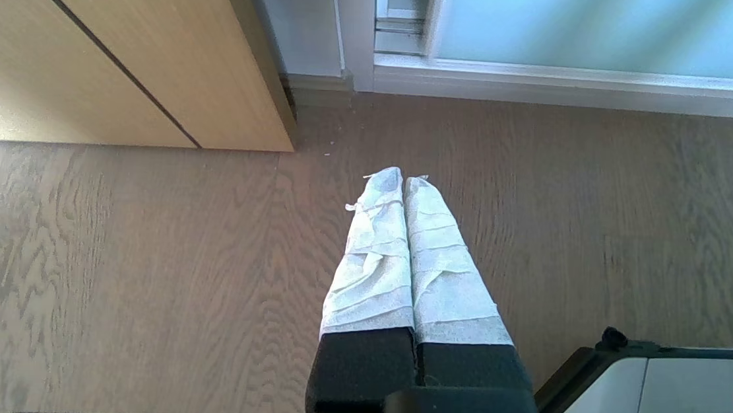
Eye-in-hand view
Question: Please estimate how far the tan wooden panel at column 130, row 24 lies from the surface at column 247, row 197. Answer in a sentence.
Answer: The Euclidean distance from the tan wooden panel at column 130, row 24 to the surface at column 247, row 197 measures 348 mm.

Question: distance from camera to the surface at column 201, row 106? Answer in a sentence.
Answer: The range from the camera to the surface at column 201, row 106 is 556 mm.

Question: Would the tan wooden panel at column 130, row 24 be more than 300 mm from the camera in this shot? True or false?
Answer: true

Question: What's the 3D distance the surface at column 654, row 323 to the surface at column 439, row 61? Answer in a sentence.
Answer: The actual distance between the surface at column 654, row 323 and the surface at column 439, row 61 is close to 532 mm.

Question: depth from camera for the surface at column 287, row 283
Answer in a sentence.
Answer: The depth of the surface at column 287, row 283 is 672 mm.

Question: The surface at column 439, row 61 or the surface at column 220, row 120, farther from camera? Answer in a sentence.
Answer: Between the surface at column 439, row 61 and the surface at column 220, row 120, the object deeper in the scene is the surface at column 439, row 61.

Question: What's the distance from my viewpoint to the surface at column 247, row 197? Answer in a sentence.
Answer: The depth of the surface at column 247, row 197 is 705 mm.

Question: depth from camera for the surface at column 2, row 391
Answer in a sentence.
Answer: Along the camera's viewing axis, the surface at column 2, row 391 is 621 mm out.

